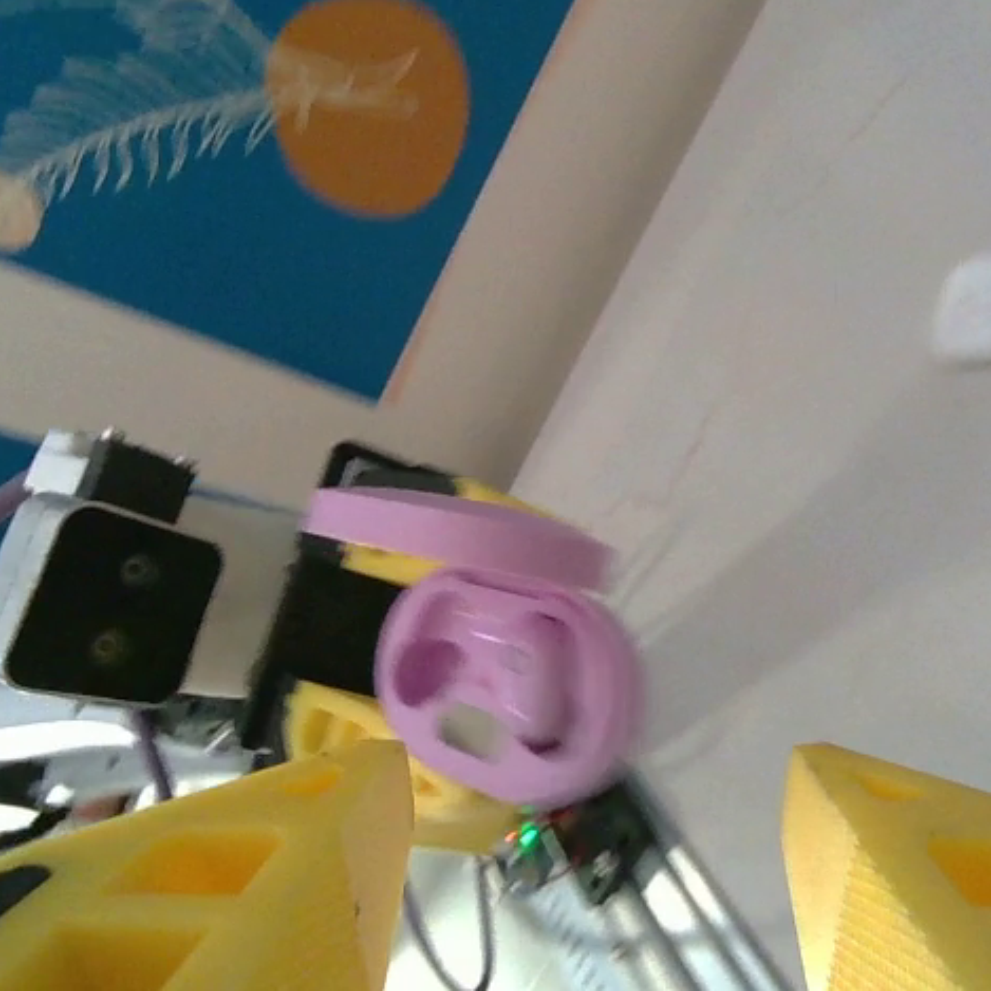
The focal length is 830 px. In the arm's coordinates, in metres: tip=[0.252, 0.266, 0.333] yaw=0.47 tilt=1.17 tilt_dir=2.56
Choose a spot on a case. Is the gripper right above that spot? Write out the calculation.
Case: at (987, 309)
Where the gripper would land: right of the image
Offset right in the image ≈ -0.056 m
Offset up in the image ≈ 0.270 m
Image right, in the arm's axes = (cos(yaw), sin(yaw)) = (cos(0.47), sin(0.47)) = (0.892, 0.453)
Image up, in the arm's axes = (-sin(yaw), cos(yaw)) = (-0.453, 0.892)
Move = offset right * image right + offset up * image up = -0.056 * (0.892, 0.453) + 0.270 * (-0.453, 0.892) = (-0.172, 0.215) m
Target = tip + move = (0.252, 0.266) + (-0.172, 0.215) = (0.080, 0.481) m
Distance to move = sqrt((-0.172)^2 + 0.215^2) = 0.275 m
Lined up (within 0.02 m)? 0.275 >= 0.02, so no
